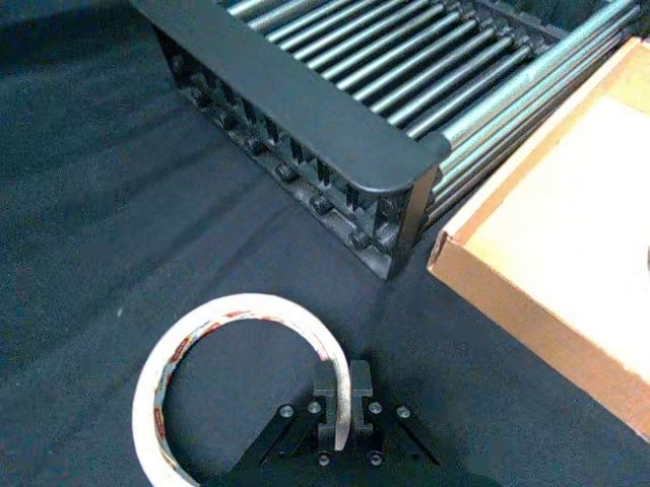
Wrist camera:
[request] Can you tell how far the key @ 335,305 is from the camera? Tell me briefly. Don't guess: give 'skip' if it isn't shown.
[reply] skip
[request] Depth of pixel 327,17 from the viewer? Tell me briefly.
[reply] That's 0.330 m.
